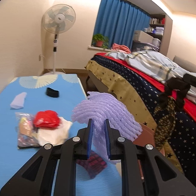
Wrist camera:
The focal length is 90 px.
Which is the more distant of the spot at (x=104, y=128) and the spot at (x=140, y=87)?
spot at (x=140, y=87)
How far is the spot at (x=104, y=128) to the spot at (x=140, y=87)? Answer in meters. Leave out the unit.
0.359
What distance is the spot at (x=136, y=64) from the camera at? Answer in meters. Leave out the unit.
0.545
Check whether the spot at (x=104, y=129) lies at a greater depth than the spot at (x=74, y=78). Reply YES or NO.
NO.
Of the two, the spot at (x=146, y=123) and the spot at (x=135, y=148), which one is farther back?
spot at (x=146, y=123)
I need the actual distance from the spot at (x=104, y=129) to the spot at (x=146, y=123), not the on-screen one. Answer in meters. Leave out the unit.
0.328
